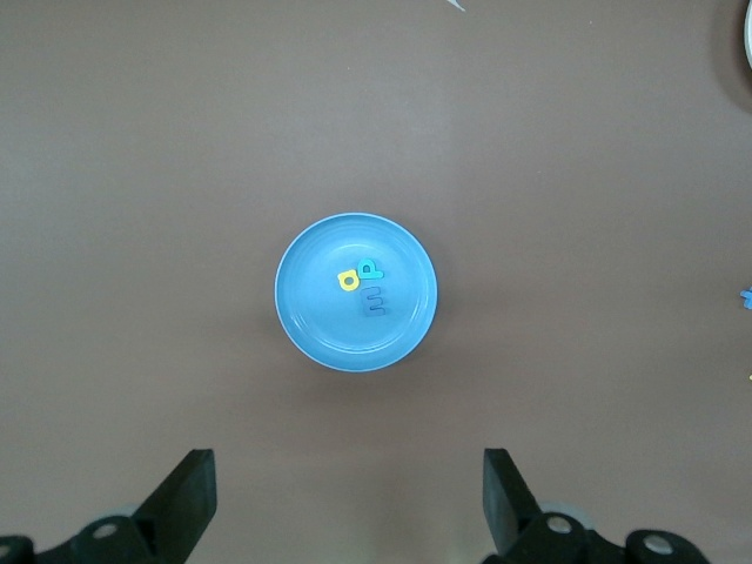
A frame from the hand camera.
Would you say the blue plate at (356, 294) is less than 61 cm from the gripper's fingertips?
Yes.
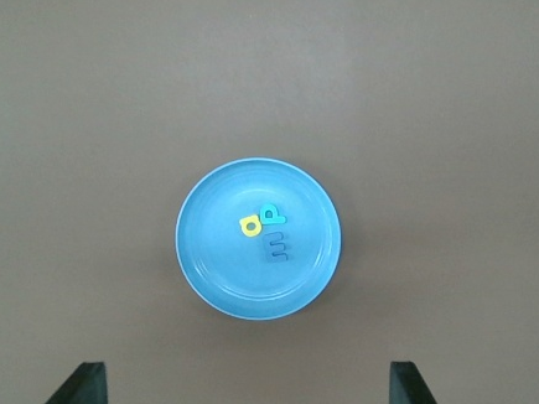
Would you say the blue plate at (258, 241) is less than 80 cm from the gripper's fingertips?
Yes.
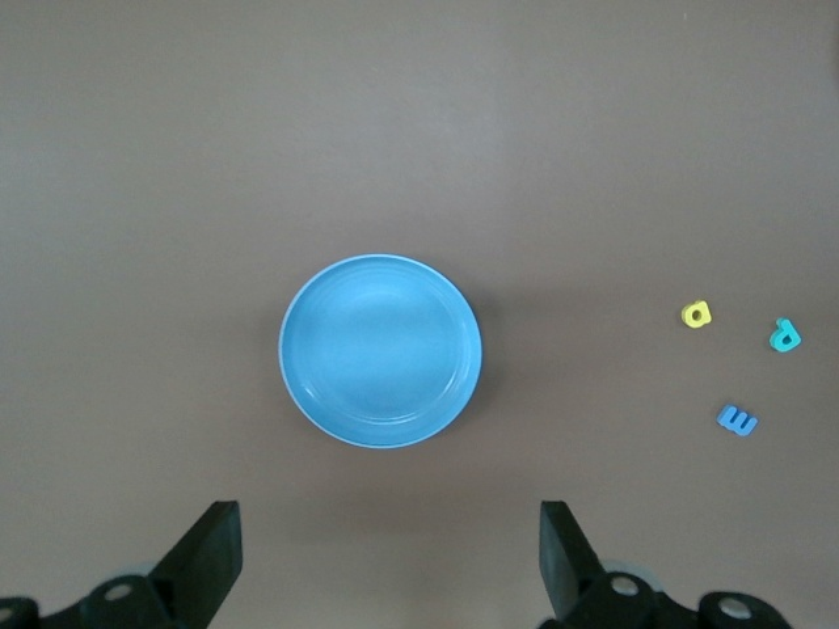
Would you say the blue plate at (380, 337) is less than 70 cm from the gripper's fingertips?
Yes.
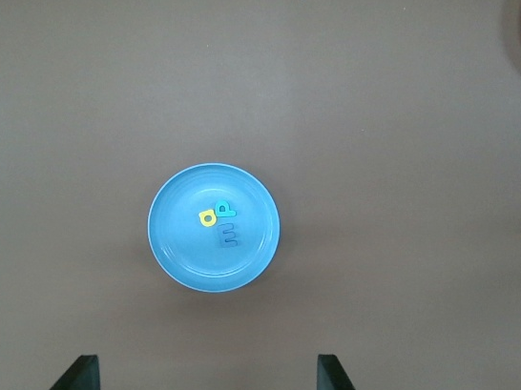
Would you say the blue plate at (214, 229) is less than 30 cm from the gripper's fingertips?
No.
